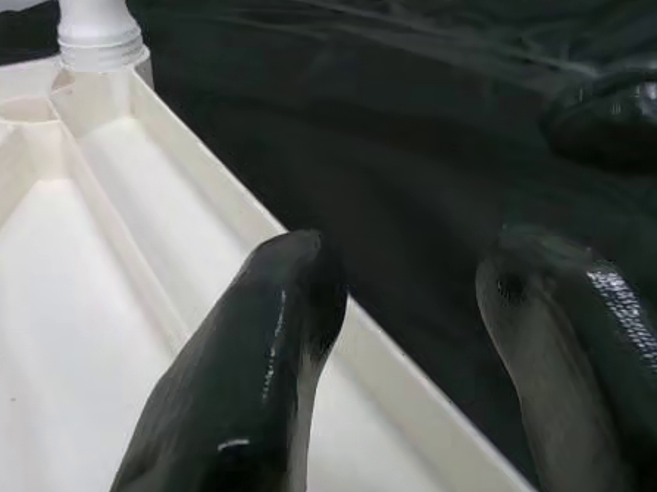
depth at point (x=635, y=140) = 174 mm
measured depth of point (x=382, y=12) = 512 mm
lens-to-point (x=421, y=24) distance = 491 mm
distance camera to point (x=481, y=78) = 406 mm
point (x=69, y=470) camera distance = 175 mm
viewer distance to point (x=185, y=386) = 64 mm
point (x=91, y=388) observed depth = 198 mm
